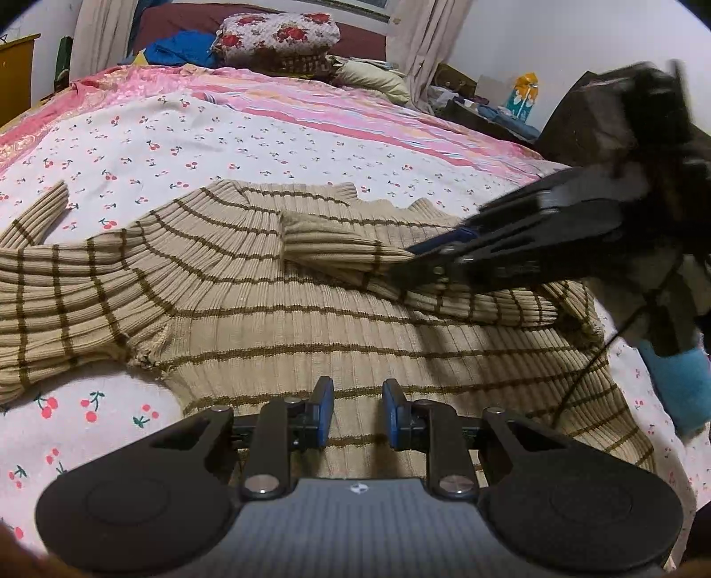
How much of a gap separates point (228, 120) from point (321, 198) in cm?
29.0

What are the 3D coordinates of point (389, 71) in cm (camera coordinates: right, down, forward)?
(16.2, -121.1, 137.5)

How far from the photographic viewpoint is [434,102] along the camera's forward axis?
178.0 centimetres

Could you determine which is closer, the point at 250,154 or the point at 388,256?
the point at 388,256

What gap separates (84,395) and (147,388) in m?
0.037

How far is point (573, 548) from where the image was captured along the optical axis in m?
0.035

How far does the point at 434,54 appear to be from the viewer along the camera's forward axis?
1642 millimetres

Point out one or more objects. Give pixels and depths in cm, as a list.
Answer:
- white cherry-print bedsheet [187,134]: 34.4 cm

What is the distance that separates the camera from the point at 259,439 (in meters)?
0.077

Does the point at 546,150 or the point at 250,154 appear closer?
the point at 250,154

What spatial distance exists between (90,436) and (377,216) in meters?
0.279

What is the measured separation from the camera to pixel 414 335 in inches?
8.61

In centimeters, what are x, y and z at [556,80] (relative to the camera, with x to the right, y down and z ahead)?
(112.9, -130.0, 129.8)

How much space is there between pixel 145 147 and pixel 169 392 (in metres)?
0.304

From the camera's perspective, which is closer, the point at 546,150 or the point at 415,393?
the point at 415,393

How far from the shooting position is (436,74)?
175.3 centimetres

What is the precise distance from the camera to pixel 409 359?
0.202 m

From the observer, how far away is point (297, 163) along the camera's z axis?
1.237ft
